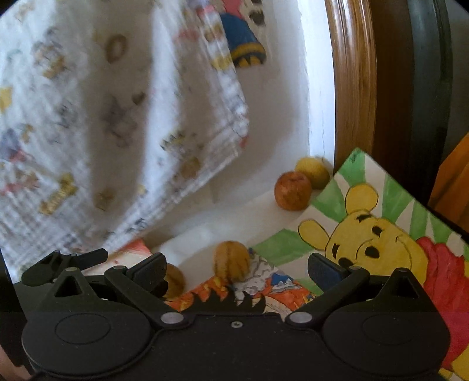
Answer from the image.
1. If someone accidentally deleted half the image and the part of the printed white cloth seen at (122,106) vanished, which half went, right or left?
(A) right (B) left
B
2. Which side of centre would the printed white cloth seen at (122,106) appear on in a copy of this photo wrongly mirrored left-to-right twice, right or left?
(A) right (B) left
B
